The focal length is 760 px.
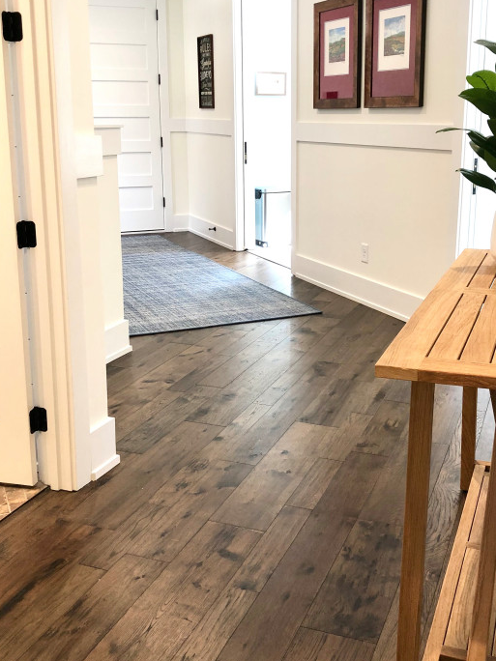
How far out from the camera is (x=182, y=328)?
4.31m

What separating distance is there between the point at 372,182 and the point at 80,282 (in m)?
2.54

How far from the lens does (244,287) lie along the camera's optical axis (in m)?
5.25

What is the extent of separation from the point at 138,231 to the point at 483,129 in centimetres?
466

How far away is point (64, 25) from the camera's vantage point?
86.7 inches

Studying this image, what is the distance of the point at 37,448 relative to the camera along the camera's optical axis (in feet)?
8.30

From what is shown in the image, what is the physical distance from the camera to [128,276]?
18.4 feet

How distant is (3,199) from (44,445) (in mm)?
807

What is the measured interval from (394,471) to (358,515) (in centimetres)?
33

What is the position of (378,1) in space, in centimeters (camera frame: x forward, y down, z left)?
(418, -186, -74)

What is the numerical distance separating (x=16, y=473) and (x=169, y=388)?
100 centimetres

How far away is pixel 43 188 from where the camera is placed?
2248 mm

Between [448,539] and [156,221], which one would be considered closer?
[448,539]

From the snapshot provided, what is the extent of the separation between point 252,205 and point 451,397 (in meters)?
3.76

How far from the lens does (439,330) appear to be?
148 cm

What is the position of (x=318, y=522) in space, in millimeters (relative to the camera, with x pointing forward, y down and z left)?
(2297, 570, -211)

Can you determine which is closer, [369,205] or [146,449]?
[146,449]

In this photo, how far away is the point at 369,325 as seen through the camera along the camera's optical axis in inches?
170

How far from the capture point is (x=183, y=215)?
7787 mm

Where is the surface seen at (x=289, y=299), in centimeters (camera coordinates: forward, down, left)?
(492, -21, -27)

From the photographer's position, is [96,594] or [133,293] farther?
[133,293]

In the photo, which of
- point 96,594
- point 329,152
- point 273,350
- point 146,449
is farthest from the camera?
point 329,152

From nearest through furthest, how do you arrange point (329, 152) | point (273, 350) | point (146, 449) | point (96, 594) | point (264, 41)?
point (96, 594) < point (146, 449) < point (273, 350) < point (329, 152) < point (264, 41)
